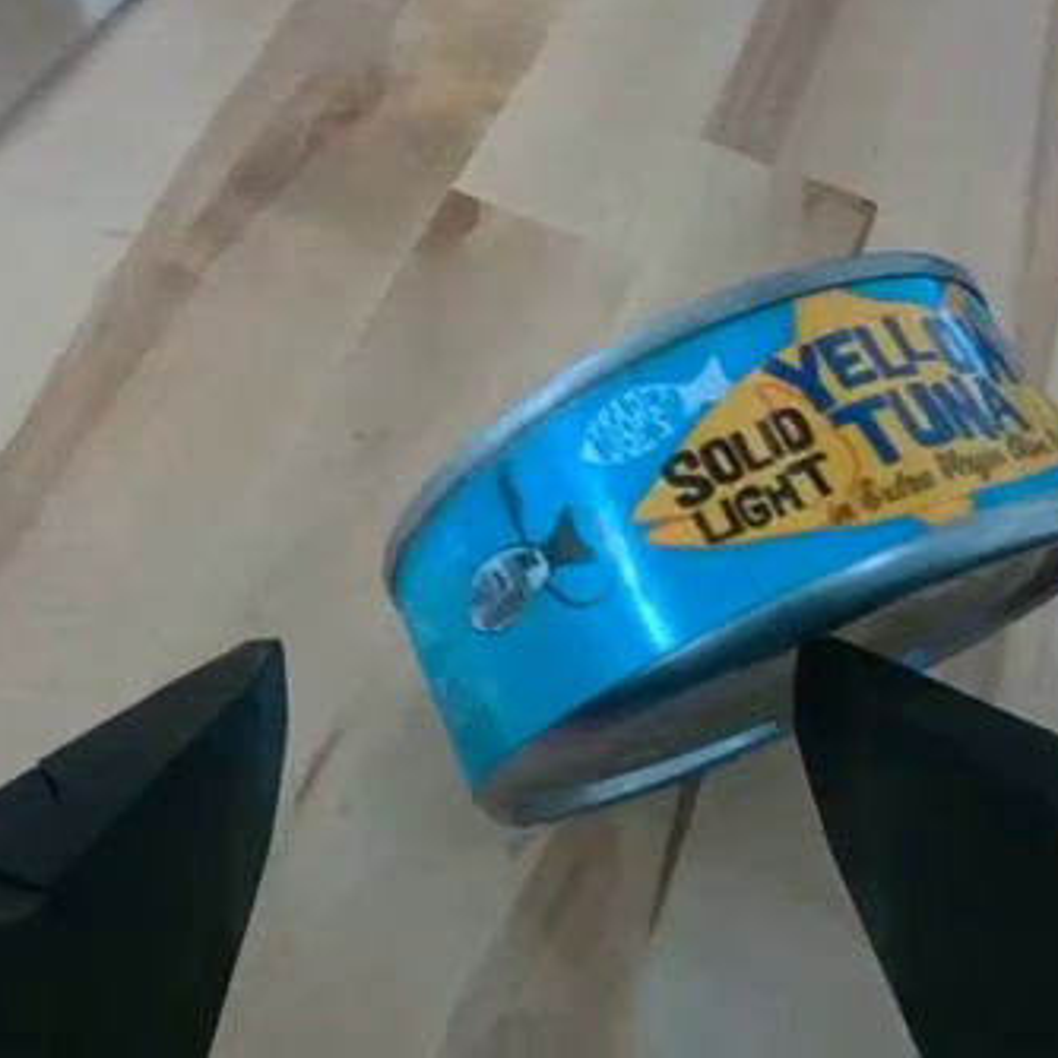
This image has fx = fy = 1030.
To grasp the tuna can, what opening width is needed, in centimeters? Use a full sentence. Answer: To fit around the tuna can, the fingers should spread 3.4 centimeters.
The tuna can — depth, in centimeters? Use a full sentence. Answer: The tuna can lies at roughly 9.5 centimeters from the camera.
